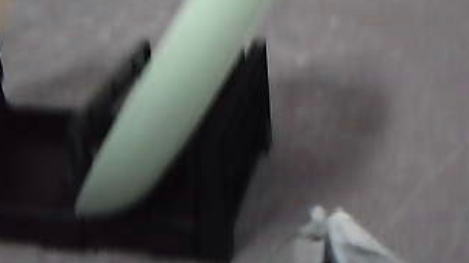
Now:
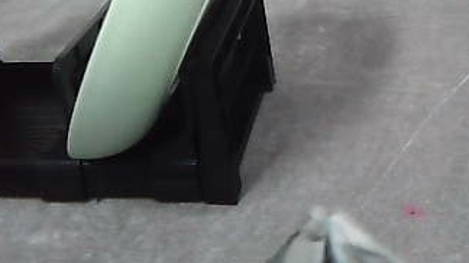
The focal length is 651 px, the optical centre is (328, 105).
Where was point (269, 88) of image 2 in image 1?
[266, 150]
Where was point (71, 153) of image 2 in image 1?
[79, 209]
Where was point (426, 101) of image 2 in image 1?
[414, 175]
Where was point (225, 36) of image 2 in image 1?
[232, 107]
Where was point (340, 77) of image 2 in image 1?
[334, 144]
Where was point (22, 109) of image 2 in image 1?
[25, 152]
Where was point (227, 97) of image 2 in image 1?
[229, 163]
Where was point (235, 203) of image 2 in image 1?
out of view
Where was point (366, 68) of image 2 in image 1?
[360, 137]
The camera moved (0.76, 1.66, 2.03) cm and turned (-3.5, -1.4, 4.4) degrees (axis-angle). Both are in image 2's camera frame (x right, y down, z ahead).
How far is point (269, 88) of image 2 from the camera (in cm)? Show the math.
In image 1: (266, 150)
Lens distortion: small
Corrected for the turn = (266, 150) rotated by (3.5, 1.4, -4.4) degrees = (284, 114)
Disparity in y = 114 - 88 = 26 px
Pixels from centre = 114 - 105 = 9 px
Depth = (focal length * move down - pixels from centre * move ahead) / disparity = (651 * 1.66 - 9 * 2.03) / 26 = (1080.66 - 18.27) / 26 = 1062.39 / 26 = 40.9 cm
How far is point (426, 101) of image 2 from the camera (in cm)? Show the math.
In image 1: (414, 175)
Lens distortion: small
Corrected for the turn = (414, 175) rotated by (3.5, 1.4, -4.4) degrees = (433, 128)
Disparity in y = 128 - 101 = 27 px
Pixels from centre = 128 - 105 = 23 px
Depth = (focal length * move down - pixels from centre * move ahead) / disparity = (651 * 1.66 - 23 * 2.03) / 27 = (1080.66 - 46.69) / 27 = 1033.97 / 27 = 38.3 cm
